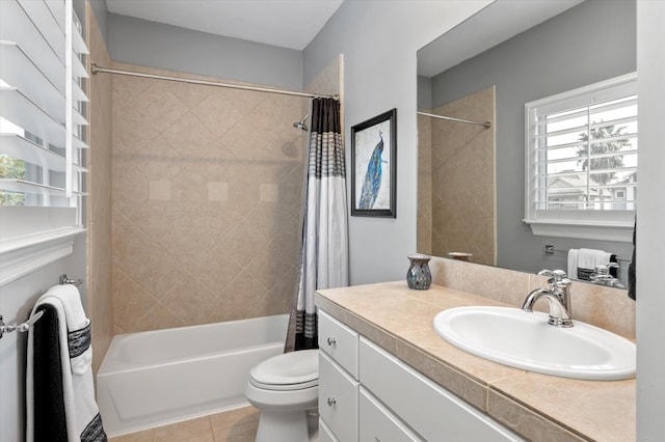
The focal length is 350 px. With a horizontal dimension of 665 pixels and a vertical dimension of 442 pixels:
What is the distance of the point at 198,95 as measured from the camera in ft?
9.26

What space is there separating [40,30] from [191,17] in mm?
1887

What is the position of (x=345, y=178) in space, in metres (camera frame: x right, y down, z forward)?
(0.09, -0.29, 2.41)

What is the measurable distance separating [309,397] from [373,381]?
0.78 meters

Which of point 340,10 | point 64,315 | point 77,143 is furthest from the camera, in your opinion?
point 340,10

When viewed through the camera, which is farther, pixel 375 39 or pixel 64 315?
pixel 375 39

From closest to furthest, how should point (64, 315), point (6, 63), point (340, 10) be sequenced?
point (6, 63) → point (64, 315) → point (340, 10)

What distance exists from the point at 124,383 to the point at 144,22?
252cm

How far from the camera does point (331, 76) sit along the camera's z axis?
2582mm

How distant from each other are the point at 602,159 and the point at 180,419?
2.51 metres

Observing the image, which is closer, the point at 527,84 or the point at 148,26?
the point at 527,84

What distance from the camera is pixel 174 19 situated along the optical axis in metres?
2.64

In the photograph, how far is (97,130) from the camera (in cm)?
206

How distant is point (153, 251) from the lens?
2.72 meters

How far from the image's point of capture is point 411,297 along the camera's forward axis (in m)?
1.41

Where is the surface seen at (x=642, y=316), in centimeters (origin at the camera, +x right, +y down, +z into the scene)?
(32, 10, 37)

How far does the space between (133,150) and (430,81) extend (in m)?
2.19

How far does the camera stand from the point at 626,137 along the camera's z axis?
3.08 feet

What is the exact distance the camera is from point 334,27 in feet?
8.40

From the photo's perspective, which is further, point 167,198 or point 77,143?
point 167,198

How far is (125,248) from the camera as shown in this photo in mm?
2645

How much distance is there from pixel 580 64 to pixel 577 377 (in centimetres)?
89

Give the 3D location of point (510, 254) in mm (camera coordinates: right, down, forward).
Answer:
(645, 122, 1283)
